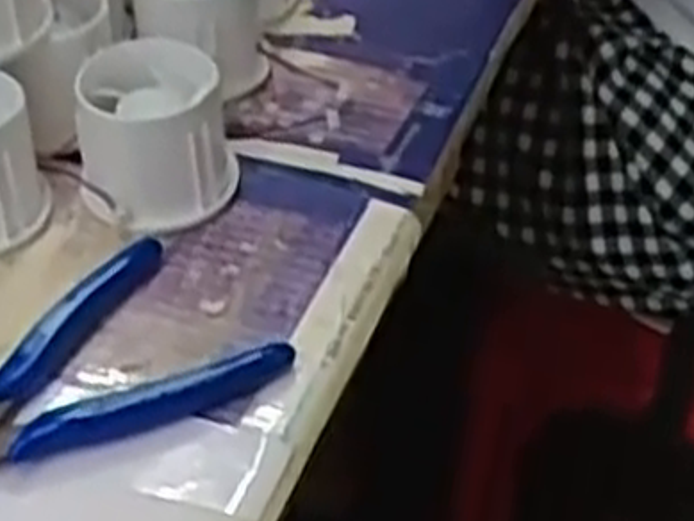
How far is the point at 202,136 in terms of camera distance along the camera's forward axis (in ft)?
1.61

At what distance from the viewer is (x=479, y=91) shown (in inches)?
23.25

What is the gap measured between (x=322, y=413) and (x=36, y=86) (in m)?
0.17

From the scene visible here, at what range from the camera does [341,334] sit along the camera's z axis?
1.525 ft

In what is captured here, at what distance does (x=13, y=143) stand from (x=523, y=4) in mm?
281

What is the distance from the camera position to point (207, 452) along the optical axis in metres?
0.42

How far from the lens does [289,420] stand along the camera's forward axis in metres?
0.43

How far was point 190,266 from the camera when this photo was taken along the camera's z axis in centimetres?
48.9

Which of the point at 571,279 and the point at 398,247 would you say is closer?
the point at 398,247

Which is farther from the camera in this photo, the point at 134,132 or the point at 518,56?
the point at 518,56

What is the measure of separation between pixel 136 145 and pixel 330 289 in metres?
0.09

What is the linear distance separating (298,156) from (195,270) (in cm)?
7.4

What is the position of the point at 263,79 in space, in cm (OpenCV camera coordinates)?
(-3.5, -7.6, 57.2)

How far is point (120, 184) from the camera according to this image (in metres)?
0.50

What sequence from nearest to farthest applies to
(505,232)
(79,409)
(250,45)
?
(79,409)
(250,45)
(505,232)

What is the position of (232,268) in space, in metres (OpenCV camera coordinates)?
(-0.041, 0.003, 0.491)

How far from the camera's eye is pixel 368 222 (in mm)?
503

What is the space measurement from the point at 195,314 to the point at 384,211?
85 millimetres

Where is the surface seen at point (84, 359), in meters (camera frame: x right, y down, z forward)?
(-0.087, 0.033, 0.456)

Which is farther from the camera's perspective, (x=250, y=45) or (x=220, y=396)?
(x=250, y=45)

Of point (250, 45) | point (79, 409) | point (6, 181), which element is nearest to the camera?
point (79, 409)

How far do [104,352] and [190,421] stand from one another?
1.94 inches

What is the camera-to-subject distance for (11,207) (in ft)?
1.60
